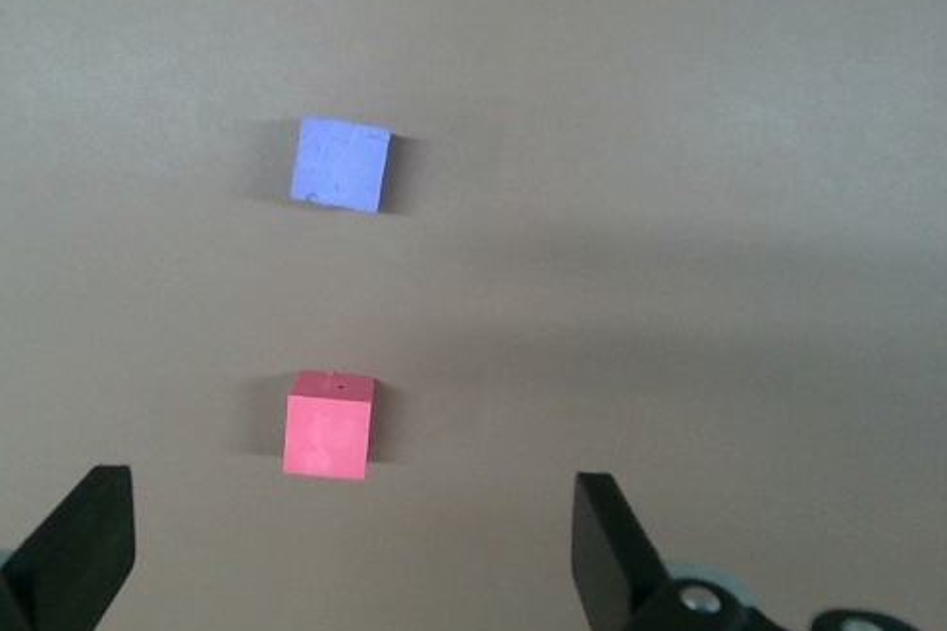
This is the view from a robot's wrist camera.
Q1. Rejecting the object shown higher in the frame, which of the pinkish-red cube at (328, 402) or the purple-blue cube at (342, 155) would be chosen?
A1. The pinkish-red cube.

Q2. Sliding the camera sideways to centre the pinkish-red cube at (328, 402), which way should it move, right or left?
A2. Left.

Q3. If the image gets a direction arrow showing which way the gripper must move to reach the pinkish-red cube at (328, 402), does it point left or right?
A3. Left.

